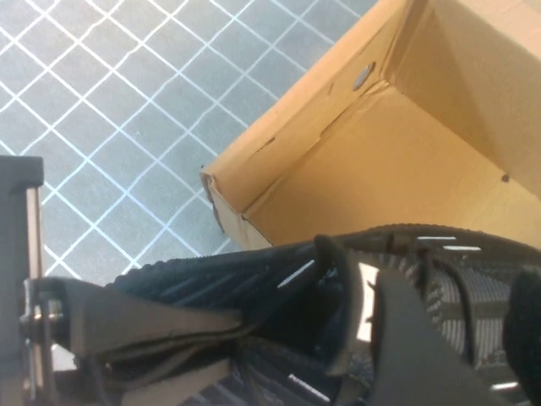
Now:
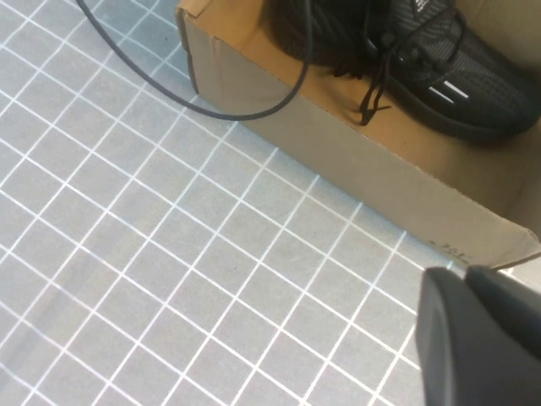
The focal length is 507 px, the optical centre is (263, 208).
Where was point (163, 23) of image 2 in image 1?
[201, 146]
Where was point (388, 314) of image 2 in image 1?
out of view
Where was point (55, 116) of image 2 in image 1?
[64, 248]
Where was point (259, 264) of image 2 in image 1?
out of view
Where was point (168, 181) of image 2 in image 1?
hidden
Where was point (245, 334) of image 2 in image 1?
out of view
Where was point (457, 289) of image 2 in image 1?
on the gripper
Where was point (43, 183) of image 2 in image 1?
hidden
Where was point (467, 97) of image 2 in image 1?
out of view
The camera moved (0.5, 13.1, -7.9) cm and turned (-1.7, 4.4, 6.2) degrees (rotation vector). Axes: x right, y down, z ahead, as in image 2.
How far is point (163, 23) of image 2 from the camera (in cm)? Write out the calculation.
Same point in image 1: (201, 146)
Lens distortion: small
Without the rotation = (201, 146) rotated by (1.7, -4.4, -6.2) degrees = (153, 139)
Shift in y = 139 − 23 = 116 px
Pixels from centre = 139 − 208 = -69 px
Depth = (focal length × move down − pixels from centre × move ahead) ÷ shift = (507 × 13.1 − (-69) × (-7.9)) ÷ 116 = (6641.7 − 545.1) ÷ 116 = 6096.6 ÷ 116 = 52.6 cm
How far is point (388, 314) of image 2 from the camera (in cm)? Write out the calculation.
Same point in image 1: out of view, so can't triangulate
Estimated depth ≈ 45.3 cm
